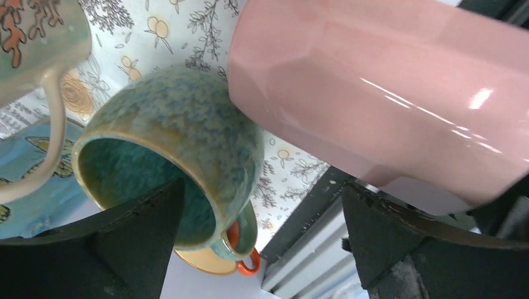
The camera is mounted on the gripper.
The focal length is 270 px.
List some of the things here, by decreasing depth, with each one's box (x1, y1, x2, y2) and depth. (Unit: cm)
blue butterfly plate: [0, 120, 88, 239]; 21.2 cm
mug with cream handle: [0, 0, 91, 204]; 15.6 cm
pink ceramic mug: [228, 0, 529, 214]; 8.6 cm

